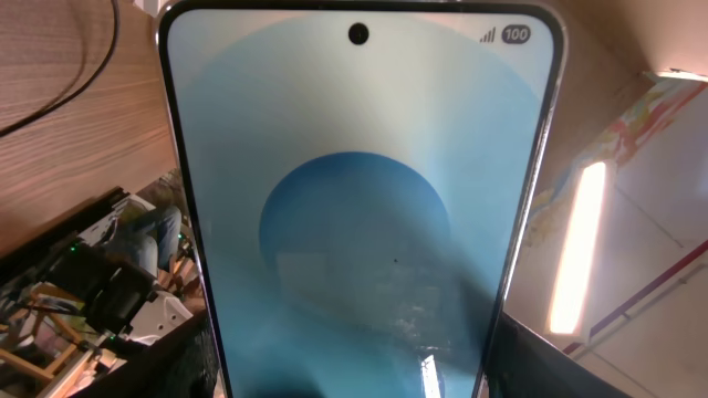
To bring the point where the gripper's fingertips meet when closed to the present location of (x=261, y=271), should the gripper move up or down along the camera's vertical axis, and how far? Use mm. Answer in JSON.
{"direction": "up", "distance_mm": 17}

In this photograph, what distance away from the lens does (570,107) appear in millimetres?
858

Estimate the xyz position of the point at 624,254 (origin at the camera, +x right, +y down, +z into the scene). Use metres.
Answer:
(1.997, 0.402, 2.626)

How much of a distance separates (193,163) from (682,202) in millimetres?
3341

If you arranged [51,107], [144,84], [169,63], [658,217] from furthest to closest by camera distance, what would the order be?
1. [658,217]
2. [144,84]
3. [51,107]
4. [169,63]

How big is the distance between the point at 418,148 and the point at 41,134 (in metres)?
0.400

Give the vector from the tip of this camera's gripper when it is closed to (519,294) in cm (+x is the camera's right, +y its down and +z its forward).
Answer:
(132.3, 72.2, 277.0)

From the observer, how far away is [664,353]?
256.1cm

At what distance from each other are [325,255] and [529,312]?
3258 mm

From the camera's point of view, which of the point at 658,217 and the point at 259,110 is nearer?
the point at 259,110

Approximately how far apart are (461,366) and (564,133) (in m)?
0.961

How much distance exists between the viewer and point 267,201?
0.245ft

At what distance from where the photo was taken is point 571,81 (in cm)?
82.9

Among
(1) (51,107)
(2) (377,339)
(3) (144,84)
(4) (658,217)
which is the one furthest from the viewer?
(4) (658,217)

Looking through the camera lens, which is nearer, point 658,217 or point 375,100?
point 375,100

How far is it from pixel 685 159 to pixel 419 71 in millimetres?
3282

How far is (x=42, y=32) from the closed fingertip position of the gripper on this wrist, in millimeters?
319

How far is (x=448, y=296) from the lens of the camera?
8.3 centimetres

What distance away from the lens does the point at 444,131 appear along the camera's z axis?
6.7 centimetres

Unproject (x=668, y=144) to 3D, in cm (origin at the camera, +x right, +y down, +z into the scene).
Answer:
(216.5, -38.8, 244.4)

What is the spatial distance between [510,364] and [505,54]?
0.063 metres

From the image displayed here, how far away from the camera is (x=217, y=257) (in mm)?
81

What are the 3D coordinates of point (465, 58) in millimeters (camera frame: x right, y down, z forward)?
(19, -25, 62)

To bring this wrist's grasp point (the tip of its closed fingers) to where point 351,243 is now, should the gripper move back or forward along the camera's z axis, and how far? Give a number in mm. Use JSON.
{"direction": "back", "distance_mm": 17}

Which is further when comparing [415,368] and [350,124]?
[415,368]

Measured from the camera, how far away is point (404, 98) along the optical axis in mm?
66

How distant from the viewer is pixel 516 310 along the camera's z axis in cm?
289.8
